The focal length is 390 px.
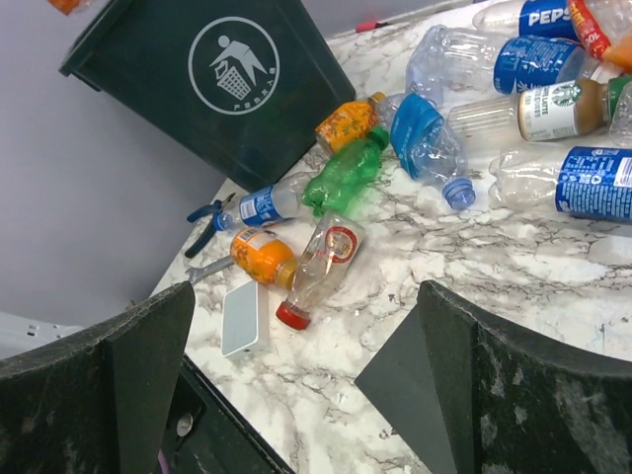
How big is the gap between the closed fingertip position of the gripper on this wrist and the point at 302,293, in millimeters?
322

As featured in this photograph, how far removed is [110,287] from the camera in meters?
0.770

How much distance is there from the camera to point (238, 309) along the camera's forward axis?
0.548 meters

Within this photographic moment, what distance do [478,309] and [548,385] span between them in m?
0.047

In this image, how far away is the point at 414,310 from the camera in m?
0.377

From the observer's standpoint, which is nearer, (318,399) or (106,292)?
(318,399)

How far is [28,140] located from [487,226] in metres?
0.718

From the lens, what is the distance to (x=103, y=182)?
0.720 meters

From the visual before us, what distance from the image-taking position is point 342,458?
0.373 meters

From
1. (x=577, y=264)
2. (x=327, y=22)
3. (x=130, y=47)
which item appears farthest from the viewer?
(x=327, y=22)

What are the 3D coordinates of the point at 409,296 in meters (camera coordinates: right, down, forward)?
(0.097, 0.062, 0.418)

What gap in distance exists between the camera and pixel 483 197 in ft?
1.393

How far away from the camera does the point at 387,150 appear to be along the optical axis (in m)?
0.560

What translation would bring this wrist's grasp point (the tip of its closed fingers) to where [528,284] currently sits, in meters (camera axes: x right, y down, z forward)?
(0.196, 0.022, 0.200)

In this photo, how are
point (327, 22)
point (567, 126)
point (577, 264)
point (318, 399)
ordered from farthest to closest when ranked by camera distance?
point (327, 22), point (318, 399), point (567, 126), point (577, 264)

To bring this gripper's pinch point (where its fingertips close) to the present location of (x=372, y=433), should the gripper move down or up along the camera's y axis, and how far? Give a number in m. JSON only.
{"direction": "down", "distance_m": 0.165}

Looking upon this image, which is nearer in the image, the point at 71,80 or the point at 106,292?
the point at 71,80

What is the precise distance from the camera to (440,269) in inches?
16.22

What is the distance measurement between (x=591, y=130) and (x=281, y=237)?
0.413 meters

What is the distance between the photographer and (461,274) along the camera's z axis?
395 mm

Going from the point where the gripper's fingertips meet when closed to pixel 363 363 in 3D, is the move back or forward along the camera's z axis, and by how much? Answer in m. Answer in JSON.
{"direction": "forward", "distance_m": 0.262}

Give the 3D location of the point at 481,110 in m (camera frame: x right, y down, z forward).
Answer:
(0.178, -0.142, 0.420)

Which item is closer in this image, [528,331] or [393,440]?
[528,331]

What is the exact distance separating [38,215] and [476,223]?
70.7cm

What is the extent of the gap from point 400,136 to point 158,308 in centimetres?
43.6

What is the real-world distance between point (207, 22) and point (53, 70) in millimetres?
333

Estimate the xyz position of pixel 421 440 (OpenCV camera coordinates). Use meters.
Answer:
(0.085, 0.168, 0.321)
